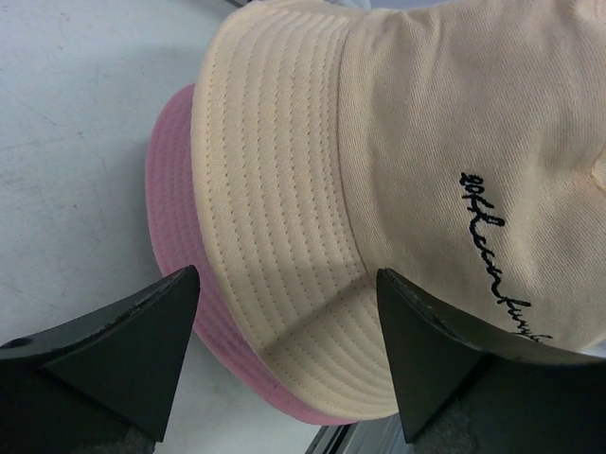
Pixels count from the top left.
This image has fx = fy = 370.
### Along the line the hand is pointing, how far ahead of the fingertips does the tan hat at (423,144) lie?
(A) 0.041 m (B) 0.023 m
(B) 0.023 m

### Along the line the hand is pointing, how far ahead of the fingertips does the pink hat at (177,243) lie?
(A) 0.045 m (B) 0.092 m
(A) 0.045 m

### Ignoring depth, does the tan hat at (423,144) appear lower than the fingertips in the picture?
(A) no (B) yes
(A) no

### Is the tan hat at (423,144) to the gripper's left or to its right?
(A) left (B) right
(B) right

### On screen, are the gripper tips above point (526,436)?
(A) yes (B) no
(A) yes

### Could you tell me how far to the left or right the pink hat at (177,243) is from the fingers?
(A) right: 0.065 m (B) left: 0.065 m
(B) left: 0.065 m

